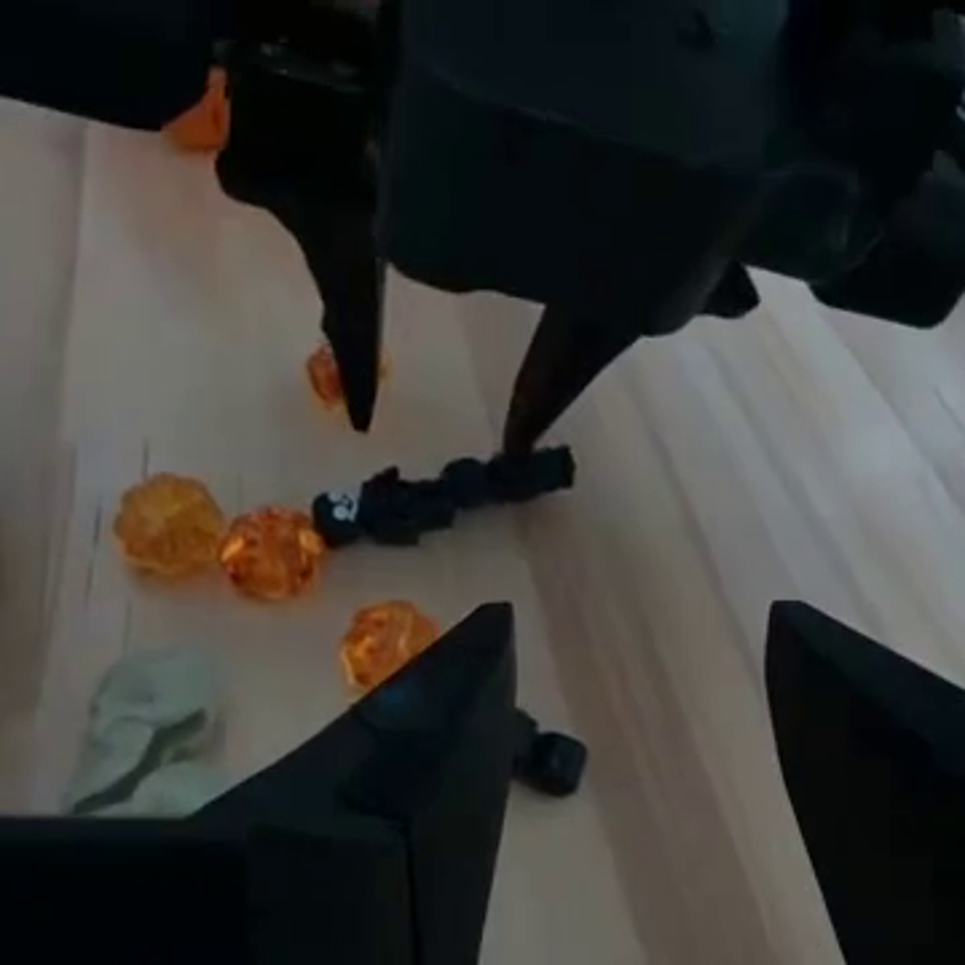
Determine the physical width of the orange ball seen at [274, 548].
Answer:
2 centimeters
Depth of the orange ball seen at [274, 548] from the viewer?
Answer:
20 centimeters
